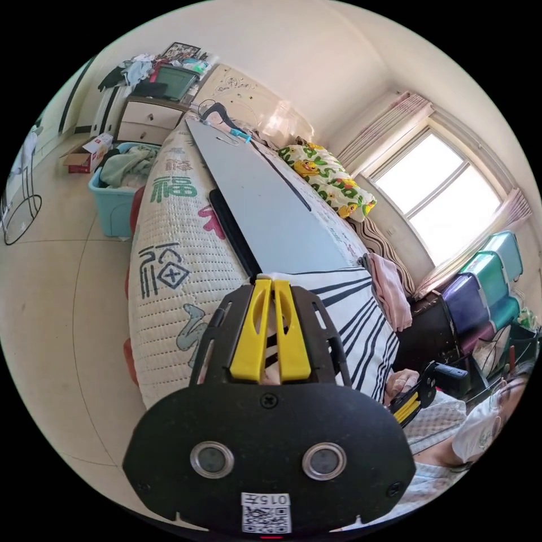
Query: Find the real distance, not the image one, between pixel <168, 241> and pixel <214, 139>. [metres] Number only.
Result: 0.892
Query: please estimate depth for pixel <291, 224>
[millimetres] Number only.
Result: 531
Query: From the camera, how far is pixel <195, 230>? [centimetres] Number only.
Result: 26.8
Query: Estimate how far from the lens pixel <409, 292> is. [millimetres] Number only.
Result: 1475
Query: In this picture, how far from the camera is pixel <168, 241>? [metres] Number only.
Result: 0.228
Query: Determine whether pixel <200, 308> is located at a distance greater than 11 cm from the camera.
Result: yes
